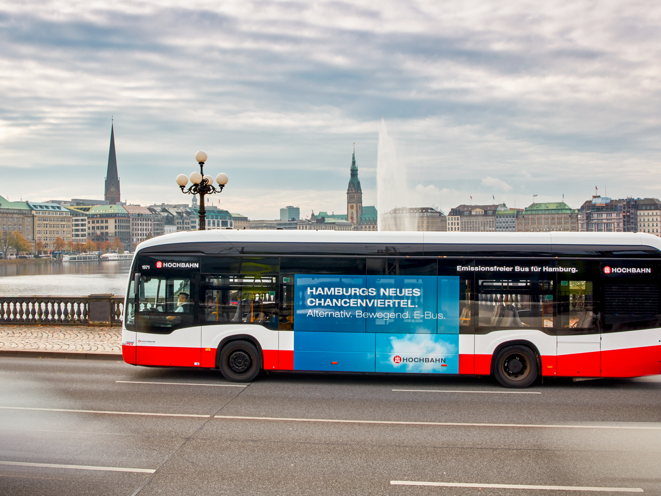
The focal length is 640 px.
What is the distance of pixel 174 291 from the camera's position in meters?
12.7

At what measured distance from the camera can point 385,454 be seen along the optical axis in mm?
8155

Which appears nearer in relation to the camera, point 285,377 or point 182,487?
point 182,487

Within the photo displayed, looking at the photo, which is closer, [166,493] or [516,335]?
[166,493]

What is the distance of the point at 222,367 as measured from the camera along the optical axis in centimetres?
1268

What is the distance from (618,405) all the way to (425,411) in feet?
11.2

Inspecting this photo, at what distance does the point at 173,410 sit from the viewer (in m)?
10.3

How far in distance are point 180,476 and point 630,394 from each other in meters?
8.82

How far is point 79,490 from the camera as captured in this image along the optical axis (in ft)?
21.4

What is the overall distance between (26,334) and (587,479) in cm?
1648

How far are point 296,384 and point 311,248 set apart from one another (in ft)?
8.95

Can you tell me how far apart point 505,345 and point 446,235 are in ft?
7.87

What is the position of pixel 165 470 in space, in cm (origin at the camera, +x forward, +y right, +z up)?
(730, -189, -254)

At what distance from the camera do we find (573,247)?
12.5 metres

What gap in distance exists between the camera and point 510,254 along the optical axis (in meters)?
12.4

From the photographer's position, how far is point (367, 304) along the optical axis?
12435 mm

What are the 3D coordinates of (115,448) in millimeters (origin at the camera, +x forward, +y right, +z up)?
(8062, -2728, -2543)

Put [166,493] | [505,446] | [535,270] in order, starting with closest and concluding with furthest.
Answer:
1. [166,493]
2. [505,446]
3. [535,270]

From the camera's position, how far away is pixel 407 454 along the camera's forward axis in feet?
26.8

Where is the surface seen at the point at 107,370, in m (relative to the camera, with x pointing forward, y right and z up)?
(14.13, -4.99, -2.74)

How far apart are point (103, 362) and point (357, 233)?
7.11m

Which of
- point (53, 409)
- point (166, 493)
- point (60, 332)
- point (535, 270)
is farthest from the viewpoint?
point (60, 332)
